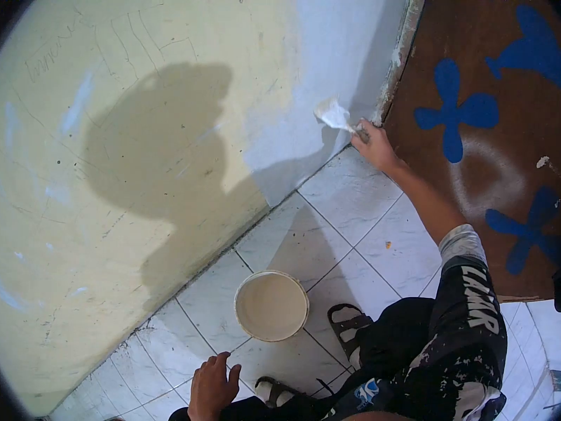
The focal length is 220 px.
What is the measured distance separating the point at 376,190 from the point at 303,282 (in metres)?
0.419

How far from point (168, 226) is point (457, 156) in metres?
0.775

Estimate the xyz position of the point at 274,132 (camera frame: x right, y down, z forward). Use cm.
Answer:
(-1.4, -16.7, 44.2)

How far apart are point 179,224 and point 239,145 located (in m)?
0.215

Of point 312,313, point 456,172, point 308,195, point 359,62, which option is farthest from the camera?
point 308,195

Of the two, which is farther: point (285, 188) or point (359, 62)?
point (285, 188)

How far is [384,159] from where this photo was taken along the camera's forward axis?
0.425 metres

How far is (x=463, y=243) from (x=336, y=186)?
536 mm

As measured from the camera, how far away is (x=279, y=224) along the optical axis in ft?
2.430

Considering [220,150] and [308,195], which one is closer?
[220,150]

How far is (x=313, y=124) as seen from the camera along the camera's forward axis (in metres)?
0.520

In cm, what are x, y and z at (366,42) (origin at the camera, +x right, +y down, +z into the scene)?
(19.8, -40.2, 36.8)

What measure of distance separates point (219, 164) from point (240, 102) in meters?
0.127

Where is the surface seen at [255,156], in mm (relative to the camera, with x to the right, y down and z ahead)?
(-54, -116, 459)

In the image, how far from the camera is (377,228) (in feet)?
2.253

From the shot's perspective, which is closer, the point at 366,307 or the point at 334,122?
the point at 334,122

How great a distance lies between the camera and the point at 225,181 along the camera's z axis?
0.441 meters

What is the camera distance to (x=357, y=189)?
2.447ft

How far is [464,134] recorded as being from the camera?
1.315 ft

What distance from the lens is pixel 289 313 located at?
0.615 m

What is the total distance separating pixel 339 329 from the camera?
0.564 m

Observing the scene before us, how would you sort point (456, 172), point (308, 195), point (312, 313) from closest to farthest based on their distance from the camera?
point (456, 172) < point (312, 313) < point (308, 195)

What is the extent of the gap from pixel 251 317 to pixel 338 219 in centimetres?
42.6
